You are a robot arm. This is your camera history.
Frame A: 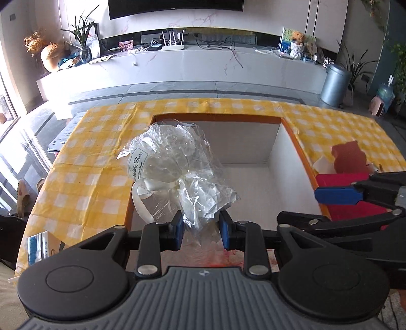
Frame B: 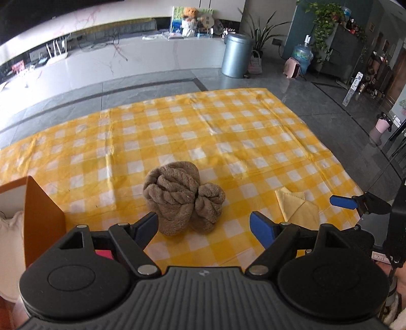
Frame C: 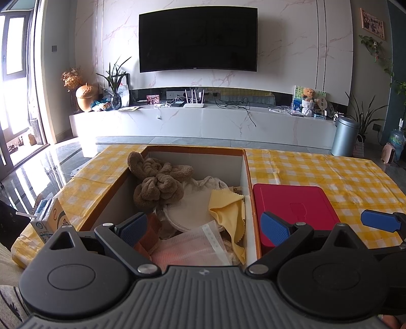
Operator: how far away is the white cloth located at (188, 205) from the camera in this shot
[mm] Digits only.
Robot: 333
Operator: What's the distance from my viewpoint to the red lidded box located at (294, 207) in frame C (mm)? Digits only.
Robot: 231
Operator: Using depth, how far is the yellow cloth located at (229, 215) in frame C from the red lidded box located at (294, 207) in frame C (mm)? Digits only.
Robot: 109
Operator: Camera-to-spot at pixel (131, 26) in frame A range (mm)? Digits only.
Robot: 1332
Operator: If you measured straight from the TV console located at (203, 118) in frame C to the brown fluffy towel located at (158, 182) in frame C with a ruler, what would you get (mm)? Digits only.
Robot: 1539
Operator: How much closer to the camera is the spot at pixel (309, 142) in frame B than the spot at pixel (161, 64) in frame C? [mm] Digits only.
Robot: 1221
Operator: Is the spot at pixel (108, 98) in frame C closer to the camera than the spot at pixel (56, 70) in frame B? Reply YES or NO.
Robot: NO
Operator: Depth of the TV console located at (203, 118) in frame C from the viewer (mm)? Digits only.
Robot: 1770
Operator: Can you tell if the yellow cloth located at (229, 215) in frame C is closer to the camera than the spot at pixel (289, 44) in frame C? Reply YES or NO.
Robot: YES
